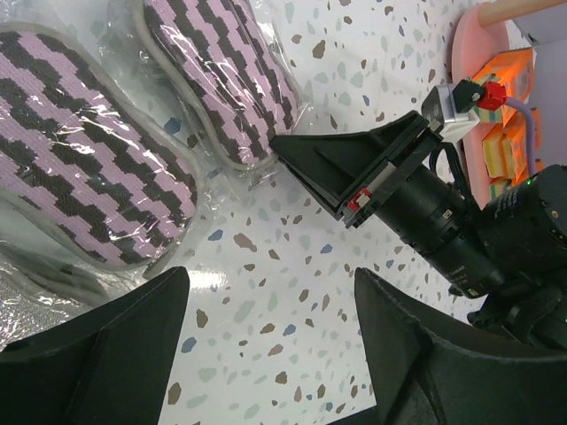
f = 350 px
The additional distance from the camera to the spot at (104, 48), beyond the spot at (375, 373), is 13 centimetres.
The depth of the spot at (51, 252) is 24 centimetres.
Of the spot at (136, 19) and the spot at (514, 141), the lower depth value goes to the spot at (136, 19).
Taking depth into account, the spot at (375, 373) and the spot at (41, 42) are 23 centimetres apart.
Of the spot at (395, 38) and the spot at (41, 42), the camera is farther from the spot at (395, 38).
As the crow flies, the spot at (51, 252) to the spot at (104, 48) is 15 centimetres.
The real-world distance between the spot at (395, 38) and the spot at (136, 19) is approximately 35 centimetres.
